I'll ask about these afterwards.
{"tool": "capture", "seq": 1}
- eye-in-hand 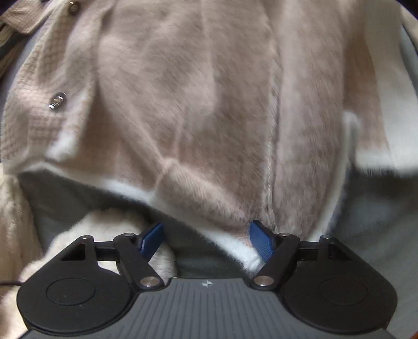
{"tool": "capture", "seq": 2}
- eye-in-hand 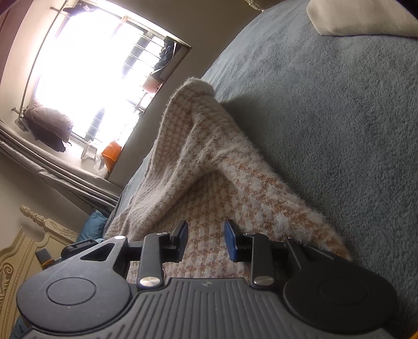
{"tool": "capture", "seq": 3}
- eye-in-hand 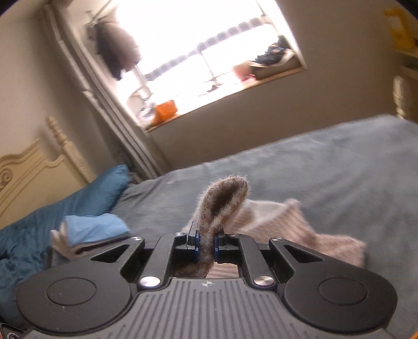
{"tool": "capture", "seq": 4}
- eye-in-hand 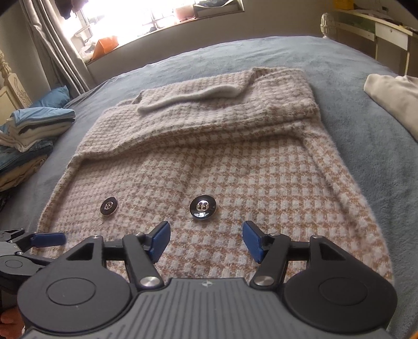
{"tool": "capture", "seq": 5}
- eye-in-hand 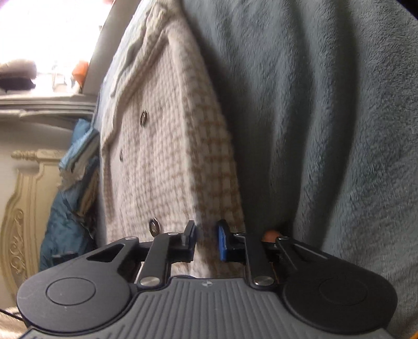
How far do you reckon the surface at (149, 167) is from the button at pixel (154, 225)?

0.085 meters

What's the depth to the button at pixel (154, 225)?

0.254 meters

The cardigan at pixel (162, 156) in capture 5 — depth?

0.243 meters

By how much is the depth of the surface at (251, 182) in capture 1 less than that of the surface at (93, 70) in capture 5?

1.270 meters

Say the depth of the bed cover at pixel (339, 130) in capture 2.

0.099 meters

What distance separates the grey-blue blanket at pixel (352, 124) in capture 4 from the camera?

0.221 meters

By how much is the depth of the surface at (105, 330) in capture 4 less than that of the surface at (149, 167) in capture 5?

0.242 meters

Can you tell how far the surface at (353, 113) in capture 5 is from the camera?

0.082 meters

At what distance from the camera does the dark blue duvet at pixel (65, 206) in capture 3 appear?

0.912 meters

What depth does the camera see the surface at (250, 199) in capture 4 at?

0.191 meters

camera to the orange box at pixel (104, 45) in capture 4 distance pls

1.258 meters

